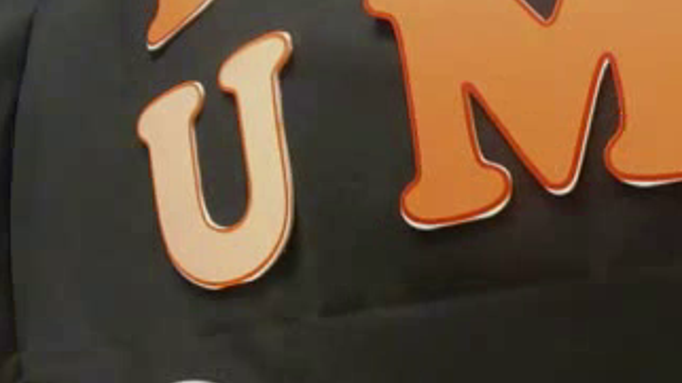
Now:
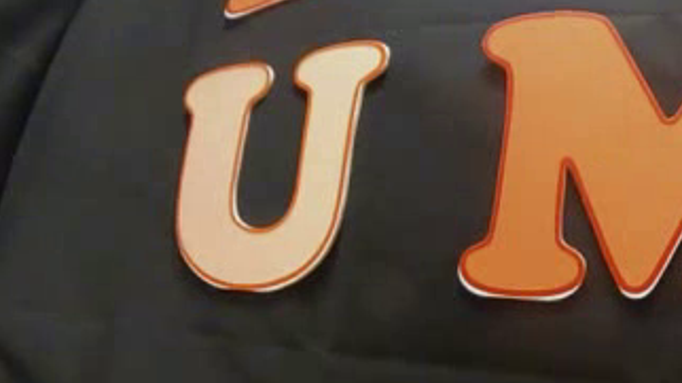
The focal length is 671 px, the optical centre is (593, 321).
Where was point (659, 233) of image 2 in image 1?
[568, 127]
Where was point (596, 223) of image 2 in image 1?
[508, 134]
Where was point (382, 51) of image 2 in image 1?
[283, 38]
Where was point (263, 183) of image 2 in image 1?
[222, 185]
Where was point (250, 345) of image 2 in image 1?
[256, 332]
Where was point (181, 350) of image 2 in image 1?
[200, 354]
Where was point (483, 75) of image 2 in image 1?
[374, 31]
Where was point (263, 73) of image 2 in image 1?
[193, 89]
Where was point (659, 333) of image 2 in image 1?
[599, 221]
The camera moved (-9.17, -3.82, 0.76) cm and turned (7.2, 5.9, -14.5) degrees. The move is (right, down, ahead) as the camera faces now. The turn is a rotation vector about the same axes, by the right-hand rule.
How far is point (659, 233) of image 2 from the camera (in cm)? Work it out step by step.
Same point in image 1: (568, 127)
Lens distortion: too large to triangulate
Depth ≈ 54.5 cm
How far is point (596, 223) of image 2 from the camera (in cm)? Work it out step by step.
Same point in image 1: (508, 134)
Lens distortion: too large to triangulate
Depth ≈ 55.7 cm
